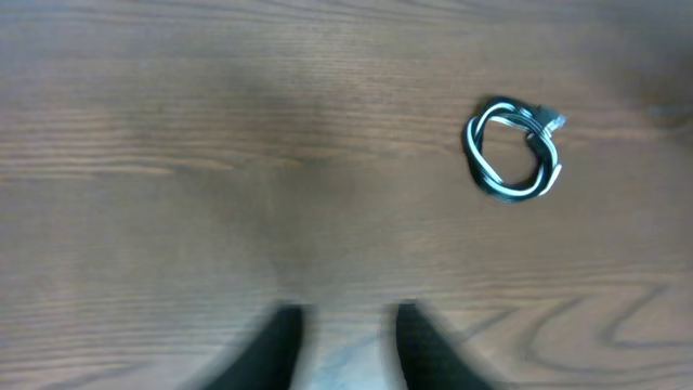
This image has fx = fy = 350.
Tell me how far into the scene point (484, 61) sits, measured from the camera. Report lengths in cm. About 46.1 cm.
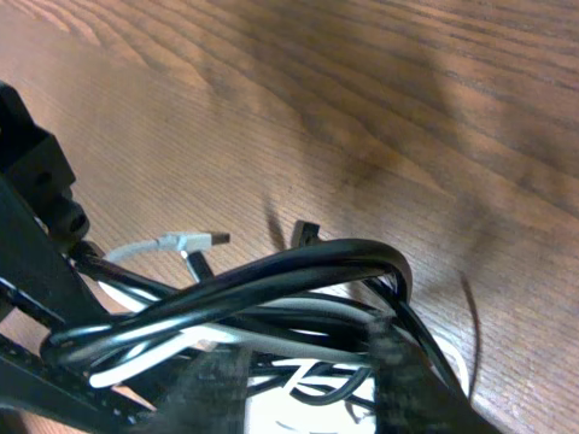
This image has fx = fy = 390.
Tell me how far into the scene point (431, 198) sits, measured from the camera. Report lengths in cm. About 20.7 cm.
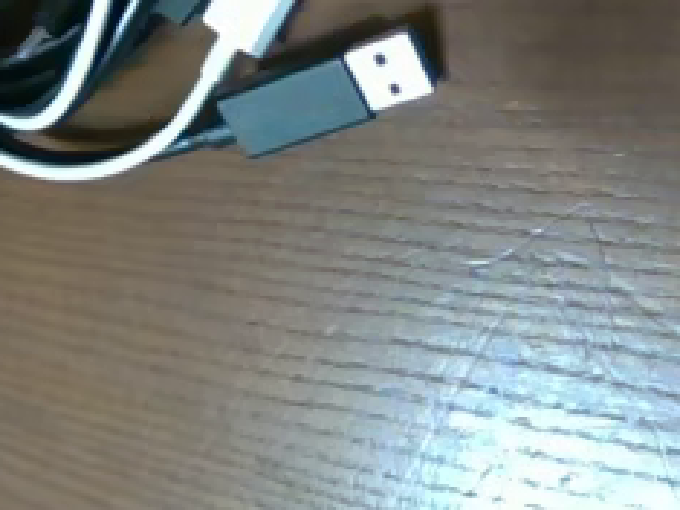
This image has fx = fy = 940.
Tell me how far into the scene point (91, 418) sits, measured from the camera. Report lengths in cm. About 22.0 cm.
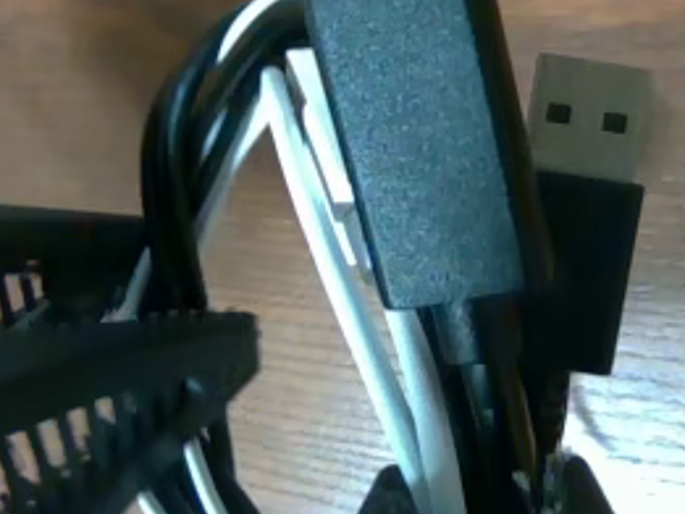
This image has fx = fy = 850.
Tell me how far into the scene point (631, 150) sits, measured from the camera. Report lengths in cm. About 20.5 cm.
